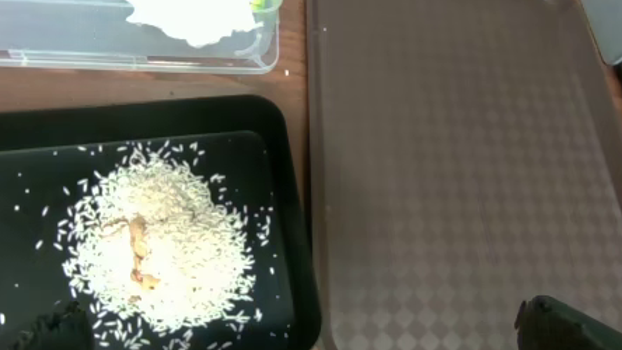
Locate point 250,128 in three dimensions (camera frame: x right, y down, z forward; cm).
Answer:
(-4.9, -3.8, 36.4)

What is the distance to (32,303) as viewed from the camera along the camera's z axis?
0.953 ft

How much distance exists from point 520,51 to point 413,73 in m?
0.13

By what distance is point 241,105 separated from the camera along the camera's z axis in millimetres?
340

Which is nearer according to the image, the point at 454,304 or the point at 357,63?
the point at 454,304

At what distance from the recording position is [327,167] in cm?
36.9

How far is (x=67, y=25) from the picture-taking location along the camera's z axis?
32.8 centimetres

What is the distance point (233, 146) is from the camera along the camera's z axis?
1.178ft

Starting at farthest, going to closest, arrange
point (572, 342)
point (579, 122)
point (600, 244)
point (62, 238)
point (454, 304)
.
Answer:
point (579, 122) > point (600, 244) > point (454, 304) > point (62, 238) > point (572, 342)

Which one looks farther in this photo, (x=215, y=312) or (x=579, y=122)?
(x=579, y=122)

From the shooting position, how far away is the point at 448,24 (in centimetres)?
45.5

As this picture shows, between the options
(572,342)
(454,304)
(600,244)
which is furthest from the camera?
(600,244)

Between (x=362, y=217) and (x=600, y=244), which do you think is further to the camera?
(x=600, y=244)

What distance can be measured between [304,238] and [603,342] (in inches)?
9.67

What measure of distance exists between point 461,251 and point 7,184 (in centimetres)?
34.1

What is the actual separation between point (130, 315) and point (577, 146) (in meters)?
0.41

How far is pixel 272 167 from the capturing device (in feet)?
1.17

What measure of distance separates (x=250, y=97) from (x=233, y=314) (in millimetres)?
154

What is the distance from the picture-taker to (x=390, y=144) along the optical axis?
0.39 meters

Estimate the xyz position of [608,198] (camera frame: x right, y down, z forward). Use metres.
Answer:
(0.267, 0.021, 0.412)

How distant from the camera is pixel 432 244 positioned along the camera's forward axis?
1.187 feet

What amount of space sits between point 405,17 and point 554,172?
0.20 metres

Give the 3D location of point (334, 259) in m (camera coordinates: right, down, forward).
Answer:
(0.017, 0.063, 0.341)
